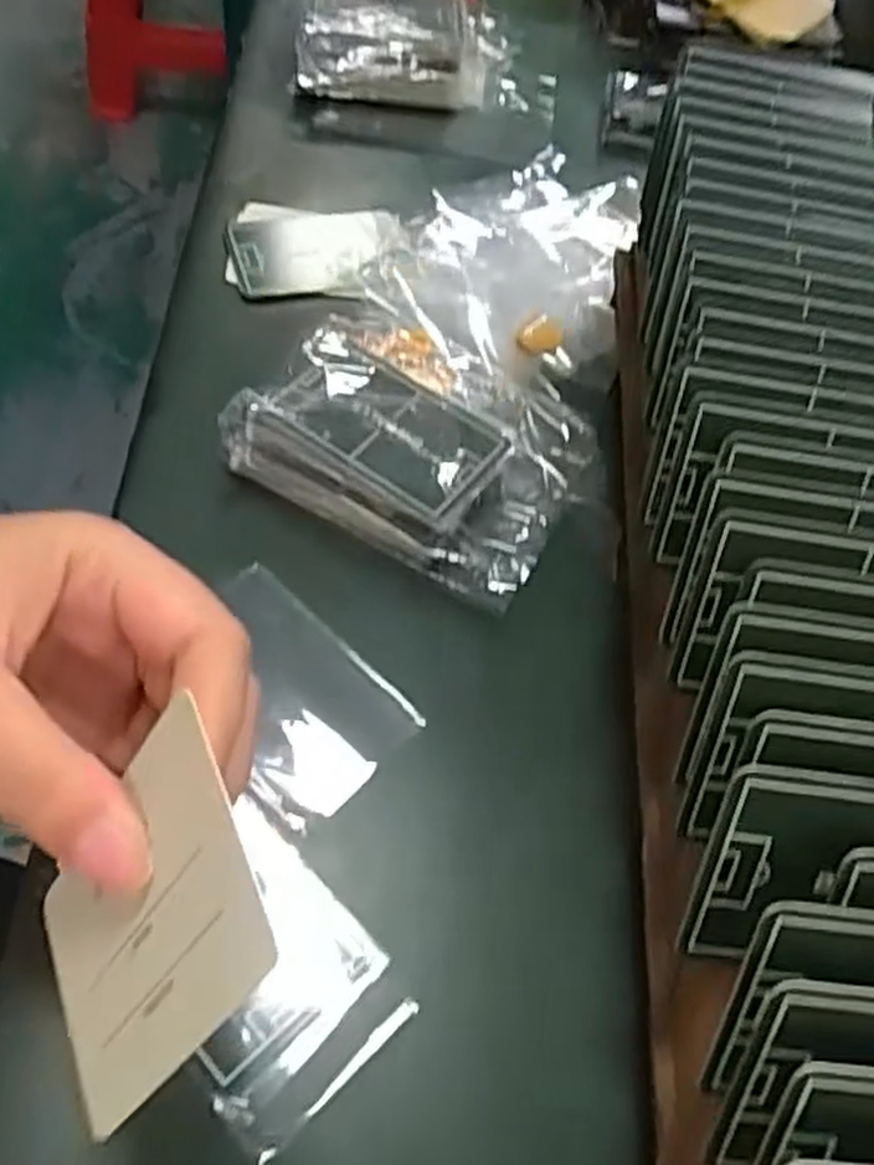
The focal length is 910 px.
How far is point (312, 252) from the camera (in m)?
0.429
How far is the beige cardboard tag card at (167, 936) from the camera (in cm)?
17.6
